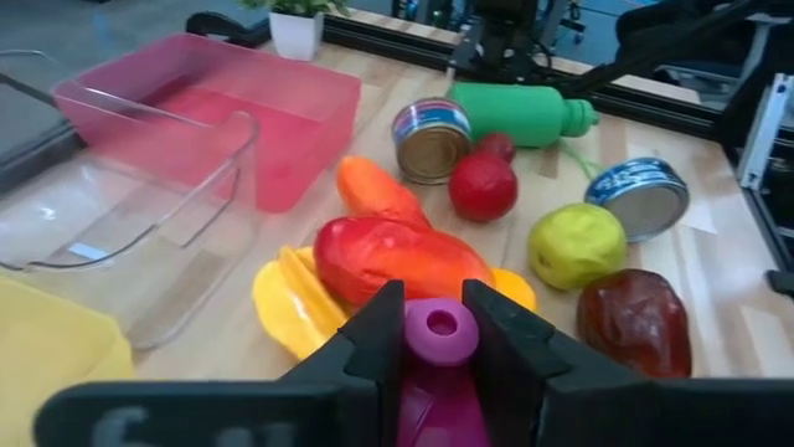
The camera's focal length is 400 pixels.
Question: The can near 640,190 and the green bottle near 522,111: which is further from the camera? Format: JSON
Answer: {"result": "green bottle"}

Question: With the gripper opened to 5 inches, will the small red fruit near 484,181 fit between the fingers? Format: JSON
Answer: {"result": true}

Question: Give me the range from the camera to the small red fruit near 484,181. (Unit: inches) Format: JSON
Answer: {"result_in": 15}

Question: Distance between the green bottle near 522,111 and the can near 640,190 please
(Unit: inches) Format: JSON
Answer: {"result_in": 7}

